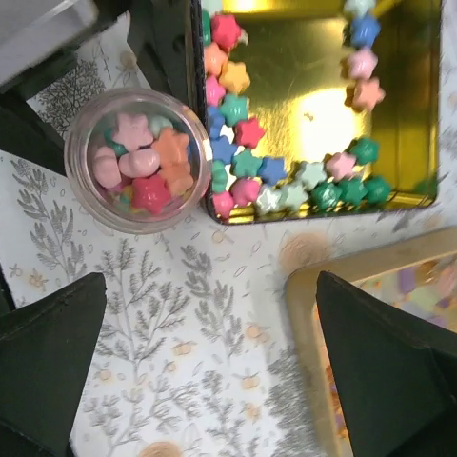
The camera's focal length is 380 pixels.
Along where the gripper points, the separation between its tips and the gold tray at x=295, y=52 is 21.6 cm.
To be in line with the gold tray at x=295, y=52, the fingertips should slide 6.4 cm to the right.
